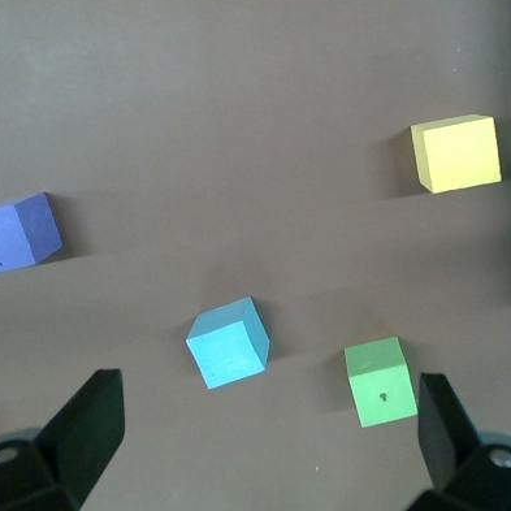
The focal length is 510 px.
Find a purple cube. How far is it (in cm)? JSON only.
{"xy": [12, 234], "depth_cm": 47.1}
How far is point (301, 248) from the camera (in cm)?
53.7
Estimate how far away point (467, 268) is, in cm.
54.1
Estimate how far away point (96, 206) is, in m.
0.528
